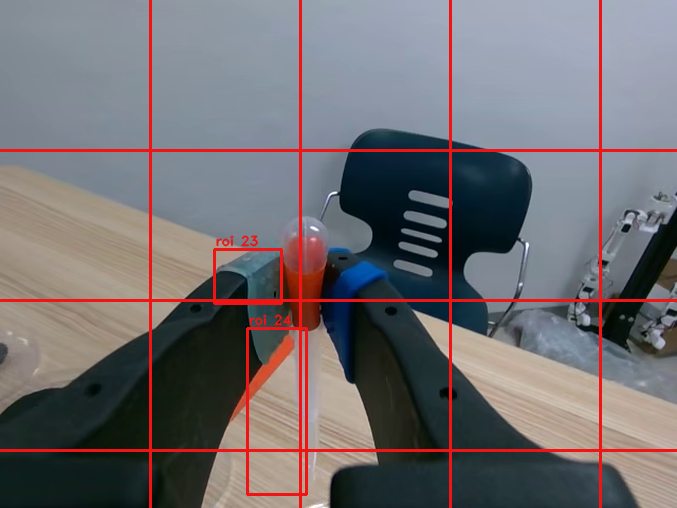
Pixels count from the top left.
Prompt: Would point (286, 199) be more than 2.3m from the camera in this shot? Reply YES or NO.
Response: NO

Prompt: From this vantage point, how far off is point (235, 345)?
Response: 0.09m

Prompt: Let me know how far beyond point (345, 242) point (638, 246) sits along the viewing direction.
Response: 0.25m

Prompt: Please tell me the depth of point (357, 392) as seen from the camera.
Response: 0.39m

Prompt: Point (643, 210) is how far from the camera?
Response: 1.43m

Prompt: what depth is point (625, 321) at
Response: 1.55m

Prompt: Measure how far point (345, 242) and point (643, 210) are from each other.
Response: 1.07m

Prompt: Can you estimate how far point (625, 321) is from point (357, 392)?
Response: 1.57m

